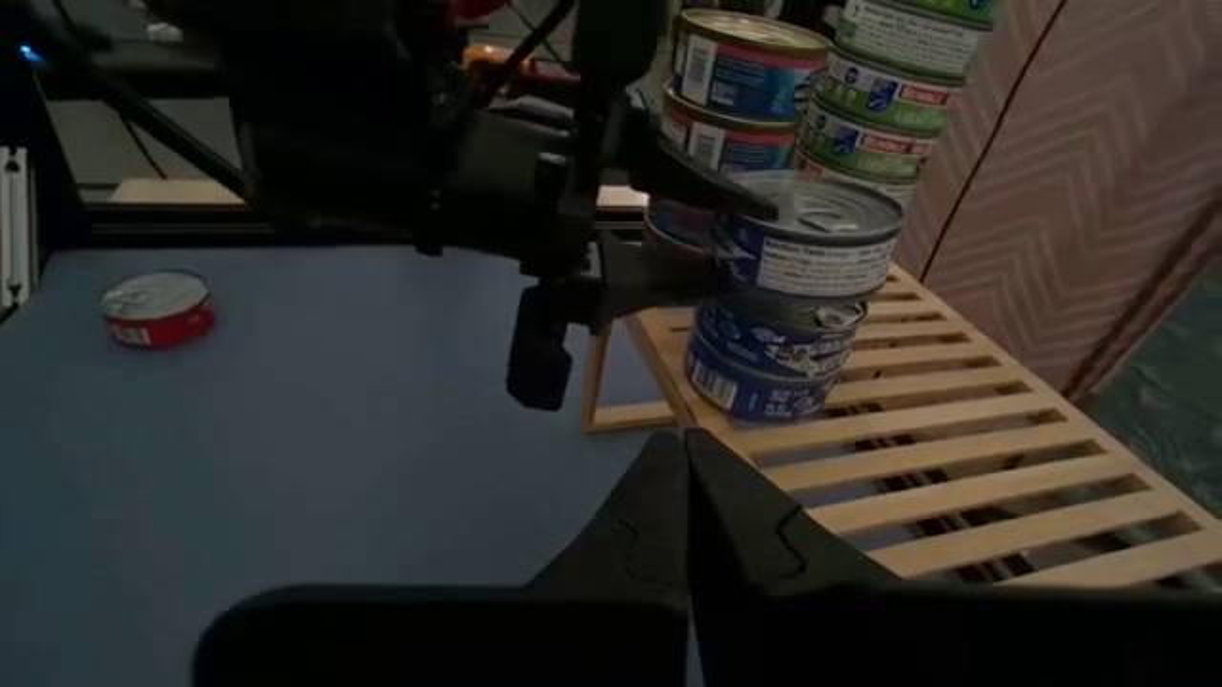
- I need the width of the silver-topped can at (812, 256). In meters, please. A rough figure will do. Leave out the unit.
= 0.08
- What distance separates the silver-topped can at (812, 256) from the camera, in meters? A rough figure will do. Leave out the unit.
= 0.28
